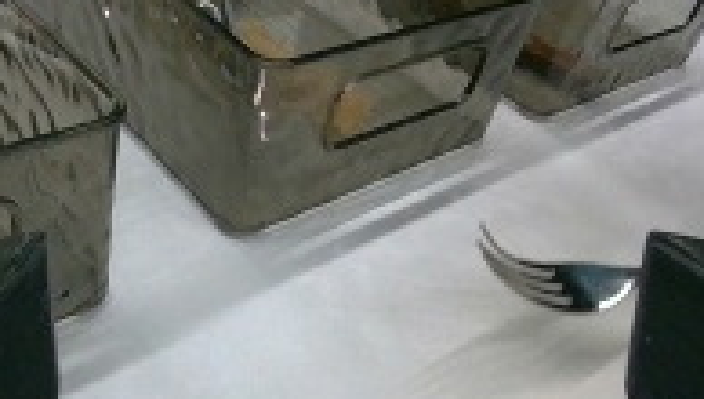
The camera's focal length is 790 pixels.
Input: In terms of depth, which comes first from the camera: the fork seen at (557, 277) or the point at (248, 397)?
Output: point at (248, 397)
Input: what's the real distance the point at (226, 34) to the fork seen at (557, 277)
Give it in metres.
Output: 0.152
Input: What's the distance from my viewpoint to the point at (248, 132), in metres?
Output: 0.259
